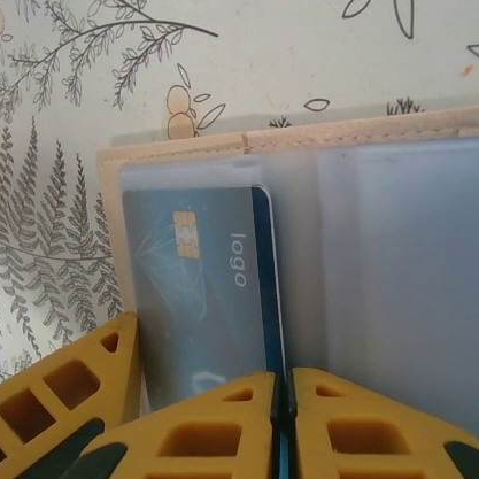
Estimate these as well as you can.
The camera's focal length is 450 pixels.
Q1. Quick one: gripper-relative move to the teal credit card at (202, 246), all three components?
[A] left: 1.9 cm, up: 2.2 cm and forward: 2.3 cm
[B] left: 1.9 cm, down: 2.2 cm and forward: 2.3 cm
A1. A

